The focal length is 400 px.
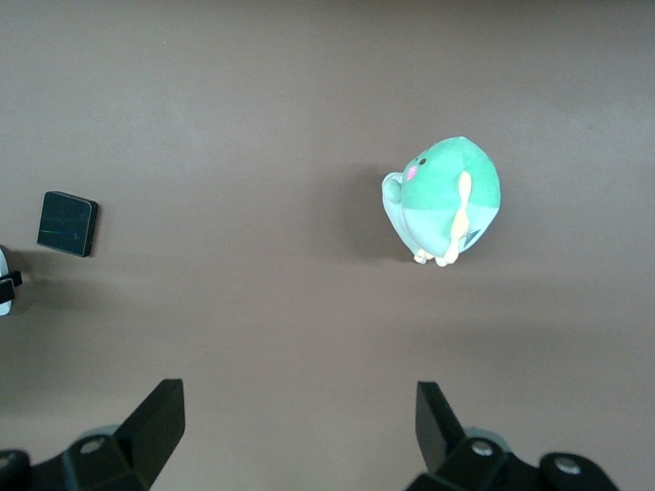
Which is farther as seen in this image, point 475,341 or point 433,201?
point 475,341

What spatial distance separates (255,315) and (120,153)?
1.016 feet

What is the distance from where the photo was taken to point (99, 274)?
0.602 m

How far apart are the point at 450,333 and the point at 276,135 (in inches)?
15.31

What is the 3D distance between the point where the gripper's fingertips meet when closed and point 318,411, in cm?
49.6

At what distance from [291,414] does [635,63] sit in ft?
2.312

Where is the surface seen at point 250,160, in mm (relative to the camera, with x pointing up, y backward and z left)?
(125, -570, 115)

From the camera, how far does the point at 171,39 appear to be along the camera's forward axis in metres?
0.550

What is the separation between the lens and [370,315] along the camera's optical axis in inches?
23.44

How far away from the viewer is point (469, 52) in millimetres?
540

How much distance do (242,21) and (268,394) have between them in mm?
548

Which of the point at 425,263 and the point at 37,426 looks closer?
the point at 425,263

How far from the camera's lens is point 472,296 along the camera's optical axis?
0.586m

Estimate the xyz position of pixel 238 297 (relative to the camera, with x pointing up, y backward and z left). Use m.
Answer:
(-0.076, -0.598, 0.138)

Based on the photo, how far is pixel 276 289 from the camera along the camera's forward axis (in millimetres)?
595

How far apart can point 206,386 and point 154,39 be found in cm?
51.8

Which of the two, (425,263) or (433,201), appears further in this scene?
(425,263)

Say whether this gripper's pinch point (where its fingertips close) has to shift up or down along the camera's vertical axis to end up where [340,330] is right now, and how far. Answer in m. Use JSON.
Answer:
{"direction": "down", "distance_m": 0.067}

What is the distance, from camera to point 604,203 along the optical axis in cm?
56.0

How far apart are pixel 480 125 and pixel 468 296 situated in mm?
246

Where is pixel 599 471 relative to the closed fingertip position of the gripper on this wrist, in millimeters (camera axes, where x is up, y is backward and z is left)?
(5, 68, -76)

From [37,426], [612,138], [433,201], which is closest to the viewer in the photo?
[433,201]

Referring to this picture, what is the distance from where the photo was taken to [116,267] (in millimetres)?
599

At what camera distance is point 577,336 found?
58.7 centimetres

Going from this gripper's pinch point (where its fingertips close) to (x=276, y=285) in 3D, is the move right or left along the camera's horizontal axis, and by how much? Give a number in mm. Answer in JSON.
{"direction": "left", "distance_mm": 69}

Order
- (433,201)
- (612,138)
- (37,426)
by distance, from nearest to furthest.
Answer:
(433,201)
(612,138)
(37,426)

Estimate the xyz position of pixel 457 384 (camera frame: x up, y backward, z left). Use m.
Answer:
(-0.210, -0.604, -0.196)
